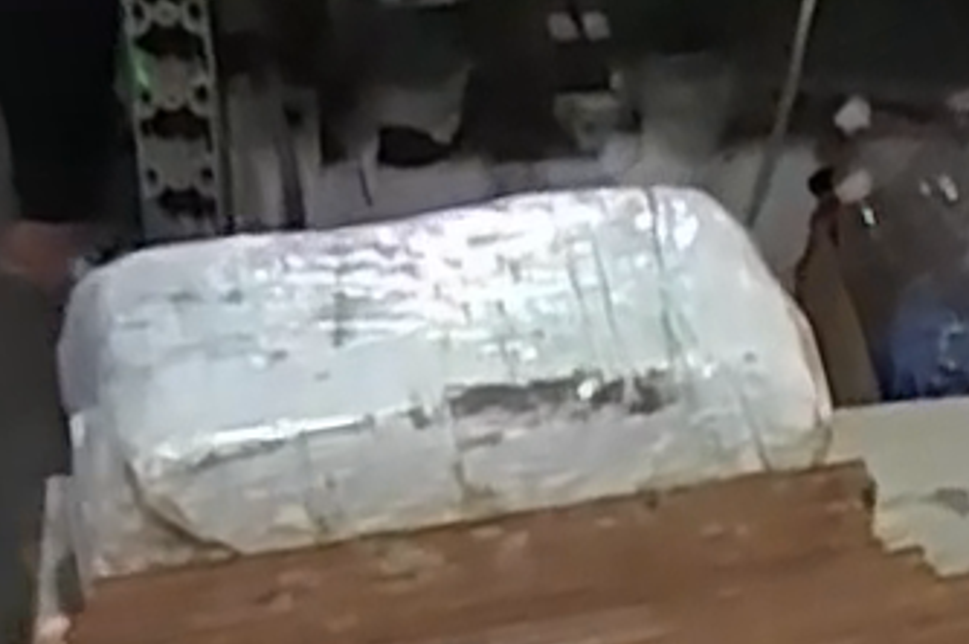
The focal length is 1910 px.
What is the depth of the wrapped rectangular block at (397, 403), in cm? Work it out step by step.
Edge pixels: (71, 437), (808, 322)
Physical span ≈ 25.6 cm
Span in pixels = √((808 - 71)² + (437 - 322)²) = 746 px
Distance from the camera = focal length · physical span / span in pixels = 1910 · 25.6 / 746 = 65.5 cm
